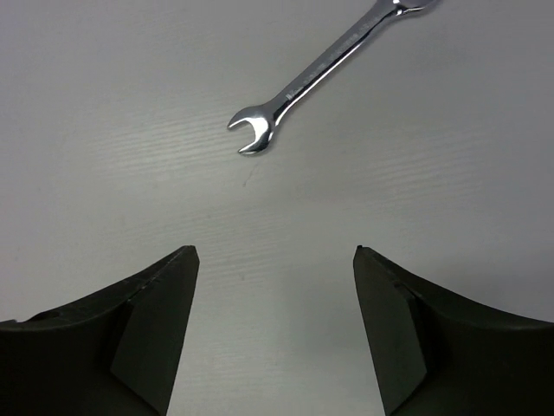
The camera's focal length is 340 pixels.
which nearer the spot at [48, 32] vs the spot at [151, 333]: spot at [151, 333]
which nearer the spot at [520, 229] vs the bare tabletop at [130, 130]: spot at [520, 229]
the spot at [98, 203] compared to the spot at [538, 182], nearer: spot at [538, 182]
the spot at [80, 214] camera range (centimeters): 27
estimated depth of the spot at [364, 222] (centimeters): 24
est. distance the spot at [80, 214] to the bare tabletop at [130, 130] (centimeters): 8
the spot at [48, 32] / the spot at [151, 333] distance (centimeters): 29
